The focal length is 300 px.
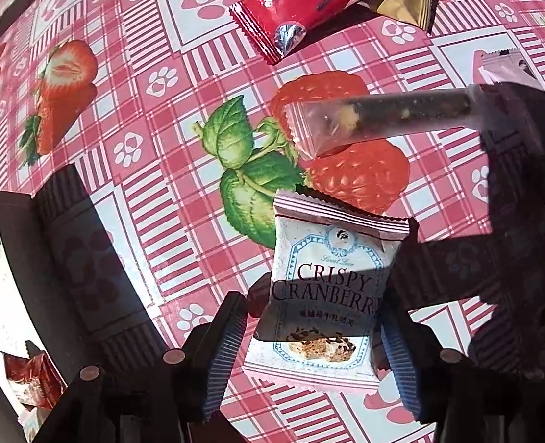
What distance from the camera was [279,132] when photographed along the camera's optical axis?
0.473 feet

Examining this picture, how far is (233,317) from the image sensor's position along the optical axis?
0.343 ft

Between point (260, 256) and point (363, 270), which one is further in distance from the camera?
point (260, 256)

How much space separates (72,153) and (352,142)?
17.1 centimetres

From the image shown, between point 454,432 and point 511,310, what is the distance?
4.94 inches

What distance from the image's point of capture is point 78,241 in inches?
6.22

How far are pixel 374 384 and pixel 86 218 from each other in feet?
0.594

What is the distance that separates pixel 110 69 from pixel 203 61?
71 mm

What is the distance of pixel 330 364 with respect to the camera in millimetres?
118

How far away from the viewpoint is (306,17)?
129mm

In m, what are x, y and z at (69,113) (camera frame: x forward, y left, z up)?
(0.164, 0.142, 0.072)

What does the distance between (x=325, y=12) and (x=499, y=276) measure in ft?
0.549

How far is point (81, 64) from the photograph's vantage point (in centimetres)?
16.5

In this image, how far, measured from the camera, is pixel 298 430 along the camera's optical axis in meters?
0.137

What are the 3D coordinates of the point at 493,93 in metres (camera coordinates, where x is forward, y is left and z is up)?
(0.126, -0.123, 0.074)

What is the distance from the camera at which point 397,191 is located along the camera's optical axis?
13.5 cm

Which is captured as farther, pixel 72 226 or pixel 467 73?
pixel 72 226

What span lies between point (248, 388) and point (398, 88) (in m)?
0.176

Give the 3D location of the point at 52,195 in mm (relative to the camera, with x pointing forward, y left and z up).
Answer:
(162, 149, 17)

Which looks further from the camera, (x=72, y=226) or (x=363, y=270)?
(x=72, y=226)

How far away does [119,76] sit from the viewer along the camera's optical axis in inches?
6.30
